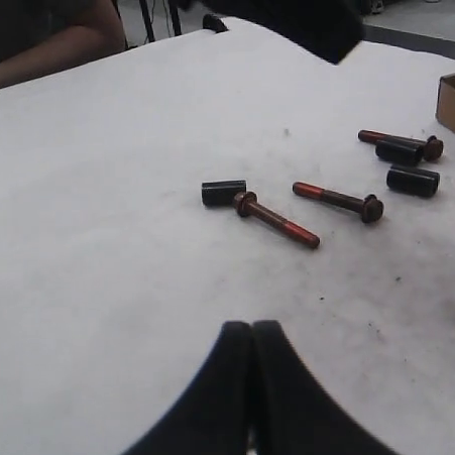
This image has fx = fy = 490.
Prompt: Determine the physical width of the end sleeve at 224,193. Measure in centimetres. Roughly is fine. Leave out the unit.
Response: 2

